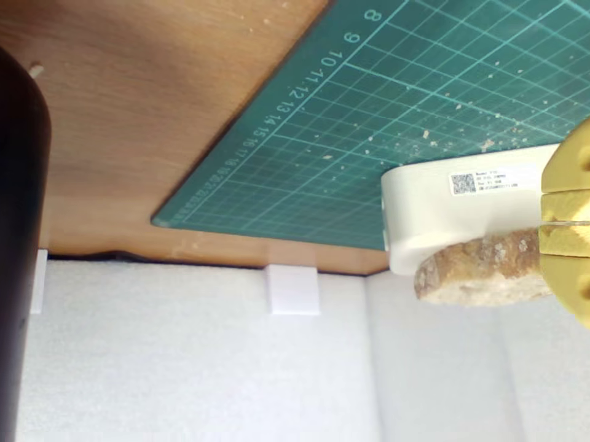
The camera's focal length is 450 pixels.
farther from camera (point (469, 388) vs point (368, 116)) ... point (469, 388)
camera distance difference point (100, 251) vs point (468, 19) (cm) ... 31
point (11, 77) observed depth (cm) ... 16
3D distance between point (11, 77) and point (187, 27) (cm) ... 7
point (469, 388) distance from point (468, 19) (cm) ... 44
